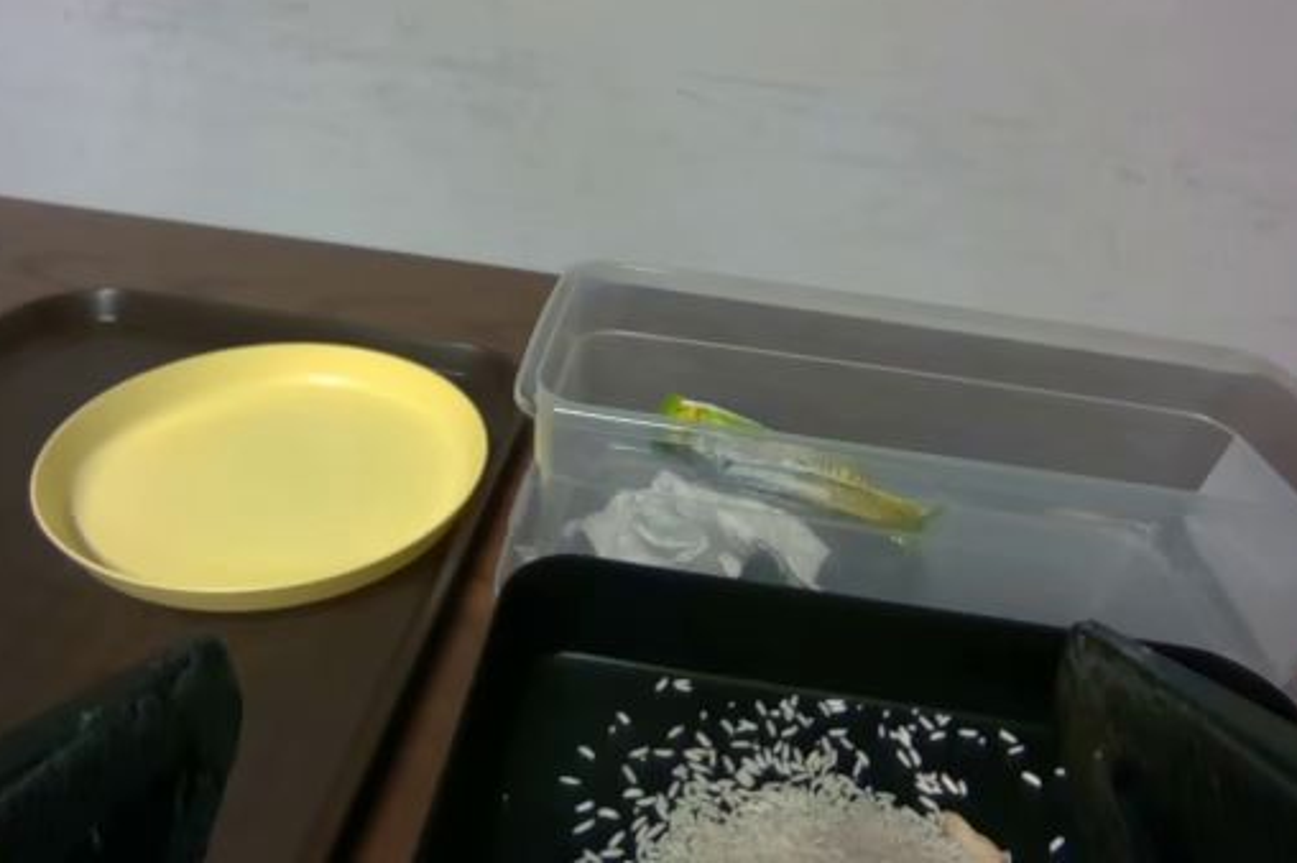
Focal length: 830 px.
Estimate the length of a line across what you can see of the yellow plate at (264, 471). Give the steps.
Physical size ≈ 18.0 cm
Edges: (34, 477), (478, 477)
Size in the image = 478 - 34 = 444 px
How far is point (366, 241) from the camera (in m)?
0.617
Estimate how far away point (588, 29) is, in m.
0.527
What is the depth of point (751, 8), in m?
0.511
